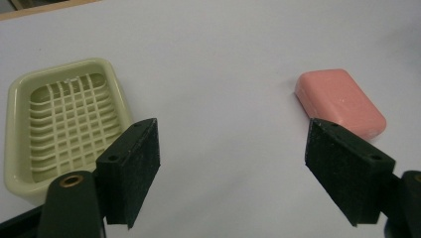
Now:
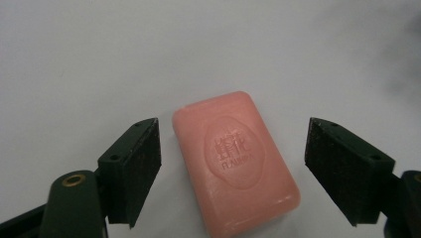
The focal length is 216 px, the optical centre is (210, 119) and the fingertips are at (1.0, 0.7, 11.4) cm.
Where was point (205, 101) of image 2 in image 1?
[321, 71]
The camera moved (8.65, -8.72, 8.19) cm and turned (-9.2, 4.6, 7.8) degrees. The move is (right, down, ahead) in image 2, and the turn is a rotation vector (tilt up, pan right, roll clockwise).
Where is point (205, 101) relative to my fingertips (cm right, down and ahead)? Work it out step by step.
Match in image 1: (321, 71)
Lens distortion: small
Without the rotation = (321, 71) rotated by (9.2, -4.6, -7.8) degrees = (295, 21)
Shift in x = 295 - 205 = 90 px
Pixels from centre = 295 - 210 = 85 px
Depth = (focal length * move right - pixels from centre * move ahead) / shift = (216 * 8.65 - 85 * 8.19) / 90 = (1868.4 - 696.15) / 90 = 1172.25 / 90 = 13.0 cm
Right of the camera = (x - centre x) * depth / focal length = (205 - 210) * 13.0 / 216 = -0.3 cm
Down from the camera = (y - centre y) * depth / focal length = (101 - 119) * 13.0 / 216 = -1.1 cm
Offset = (right, down, depth) - fingertips = (-0.3, -1.1, 13.0) - (1.0, 0.7, 11.4) = (-1.3, -1.8, 1.6) cm
Between the fingers? no
